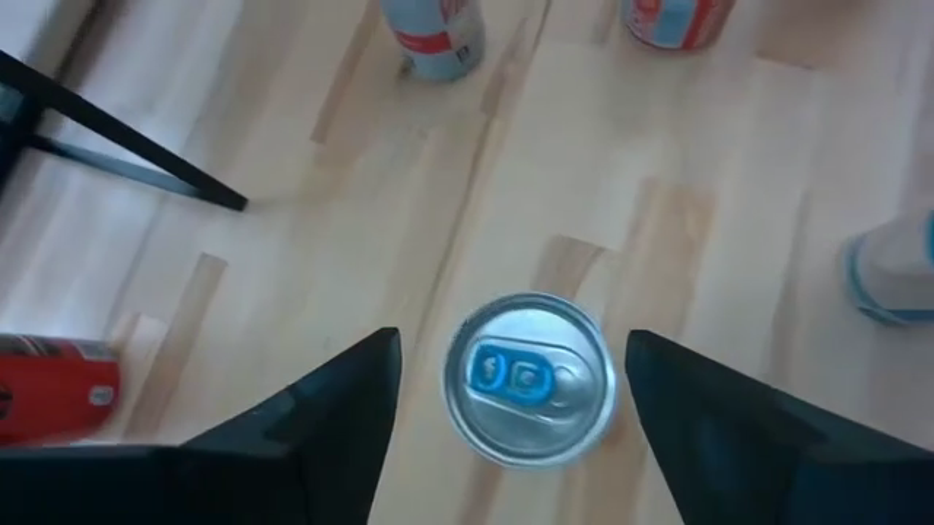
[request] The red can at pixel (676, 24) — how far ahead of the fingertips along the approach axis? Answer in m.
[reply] ~0.203 m
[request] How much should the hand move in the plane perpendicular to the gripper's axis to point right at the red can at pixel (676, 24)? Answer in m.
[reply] 0.106 m right / 0.095 m up
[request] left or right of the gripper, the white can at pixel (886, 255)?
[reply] right
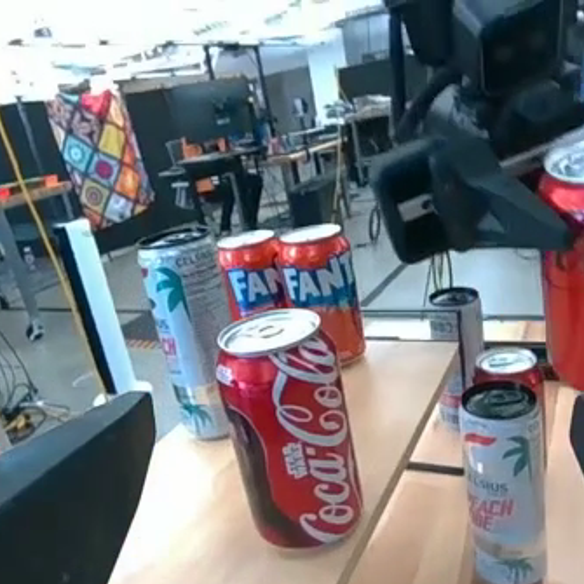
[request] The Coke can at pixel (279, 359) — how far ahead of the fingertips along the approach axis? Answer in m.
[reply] ~0.149 m
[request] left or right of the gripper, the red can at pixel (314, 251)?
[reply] left
